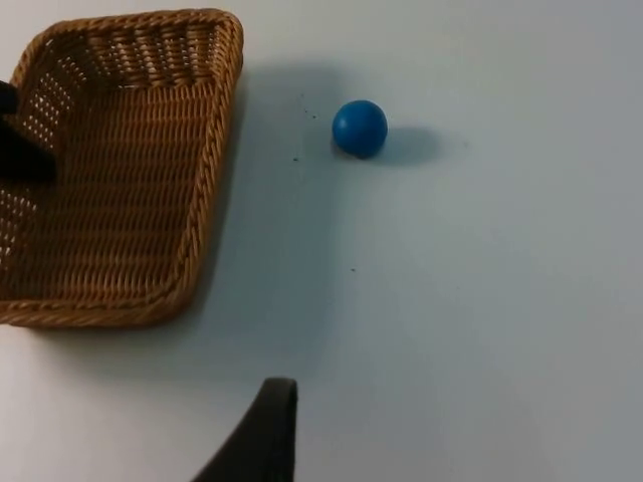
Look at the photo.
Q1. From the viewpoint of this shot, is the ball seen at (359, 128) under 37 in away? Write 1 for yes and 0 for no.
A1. 1

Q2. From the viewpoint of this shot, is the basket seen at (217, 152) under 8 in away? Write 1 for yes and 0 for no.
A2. 0

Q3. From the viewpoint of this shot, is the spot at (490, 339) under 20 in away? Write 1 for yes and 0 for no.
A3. 1

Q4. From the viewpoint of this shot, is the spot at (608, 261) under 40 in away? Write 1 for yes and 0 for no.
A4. 1

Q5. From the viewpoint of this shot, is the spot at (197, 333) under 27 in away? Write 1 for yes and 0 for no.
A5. 1

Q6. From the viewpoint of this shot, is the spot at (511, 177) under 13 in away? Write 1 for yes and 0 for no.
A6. 0

